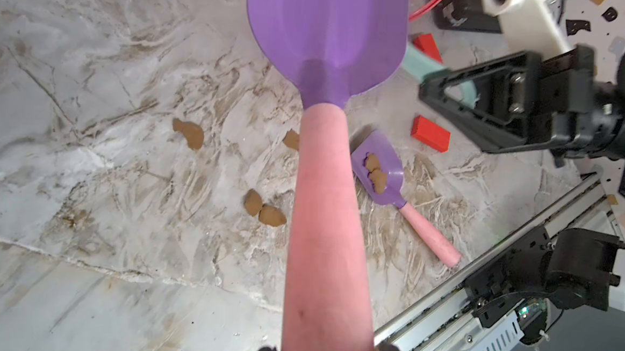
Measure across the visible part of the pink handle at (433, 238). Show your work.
True span ~ 10.1 cm
Endpoints: (403, 205), (456, 263)
Span in pixels = sqrt((456 - 403)**2 + (263 - 205)**2) = 79 px
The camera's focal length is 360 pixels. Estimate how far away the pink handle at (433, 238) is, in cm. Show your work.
Distance = focal length * true span / span in pixels = 360 * 10.1 / 79 = 46.0 cm
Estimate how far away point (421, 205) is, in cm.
52.1
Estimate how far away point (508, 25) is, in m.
0.299
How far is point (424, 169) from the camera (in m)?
0.536
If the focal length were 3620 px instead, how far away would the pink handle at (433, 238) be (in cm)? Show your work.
Distance = focal length * true span / span in pixels = 3620 * 10.1 / 79 = 462.8 cm
